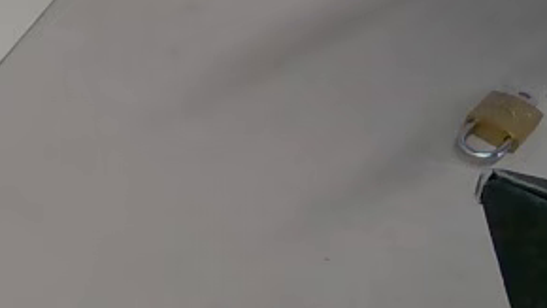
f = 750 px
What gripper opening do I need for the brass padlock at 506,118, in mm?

24 mm

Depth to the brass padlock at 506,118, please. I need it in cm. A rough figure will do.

30 cm

